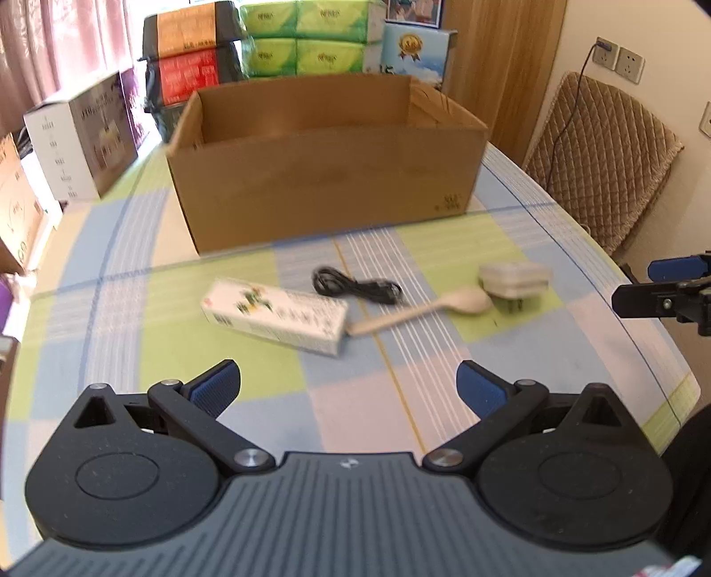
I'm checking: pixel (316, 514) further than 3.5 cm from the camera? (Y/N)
Y
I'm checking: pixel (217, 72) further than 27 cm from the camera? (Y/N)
Y
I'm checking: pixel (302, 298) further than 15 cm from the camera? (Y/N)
Y
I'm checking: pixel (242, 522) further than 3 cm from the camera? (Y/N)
Y
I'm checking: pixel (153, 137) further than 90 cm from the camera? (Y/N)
N
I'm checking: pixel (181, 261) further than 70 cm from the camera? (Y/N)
N
